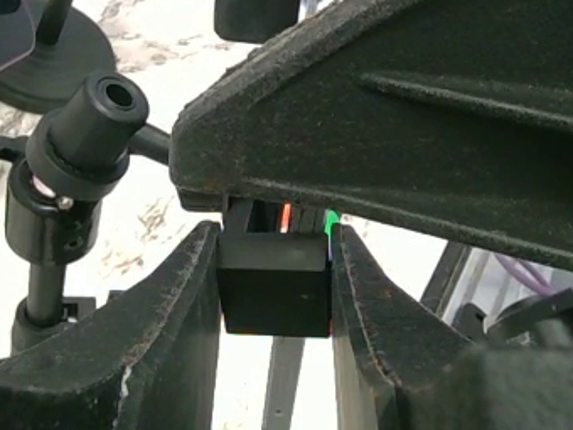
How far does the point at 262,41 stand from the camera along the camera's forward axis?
18.1cm

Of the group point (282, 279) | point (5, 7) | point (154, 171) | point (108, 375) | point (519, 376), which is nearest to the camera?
point (519, 376)

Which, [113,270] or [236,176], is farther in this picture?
[113,270]

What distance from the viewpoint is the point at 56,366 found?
7.4 cm

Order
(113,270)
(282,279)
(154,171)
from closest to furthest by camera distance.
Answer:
1. (282,279)
2. (113,270)
3. (154,171)

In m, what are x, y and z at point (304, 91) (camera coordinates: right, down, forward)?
(0.003, -0.020, 0.107)

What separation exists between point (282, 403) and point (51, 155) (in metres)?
0.090

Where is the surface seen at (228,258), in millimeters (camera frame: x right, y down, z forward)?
(-11, 8, 130)

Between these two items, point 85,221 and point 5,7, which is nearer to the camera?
point 85,221

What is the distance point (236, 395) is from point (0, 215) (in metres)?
0.189

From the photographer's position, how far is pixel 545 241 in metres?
0.110

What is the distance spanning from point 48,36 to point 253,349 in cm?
27.2

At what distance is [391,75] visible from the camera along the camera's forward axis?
4.09 inches

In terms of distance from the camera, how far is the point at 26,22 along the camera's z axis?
0.947ft

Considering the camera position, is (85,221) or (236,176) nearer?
(236,176)

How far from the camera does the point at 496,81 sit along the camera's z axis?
10.4 cm

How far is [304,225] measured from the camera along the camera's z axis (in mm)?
135

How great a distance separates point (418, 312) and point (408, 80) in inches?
1.44

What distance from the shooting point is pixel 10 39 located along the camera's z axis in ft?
0.901

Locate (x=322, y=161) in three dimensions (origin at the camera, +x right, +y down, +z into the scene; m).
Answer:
(0.006, -0.009, 0.113)

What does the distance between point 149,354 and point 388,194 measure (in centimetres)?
5.3

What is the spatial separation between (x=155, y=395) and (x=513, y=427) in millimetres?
56

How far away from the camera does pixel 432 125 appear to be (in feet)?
0.355
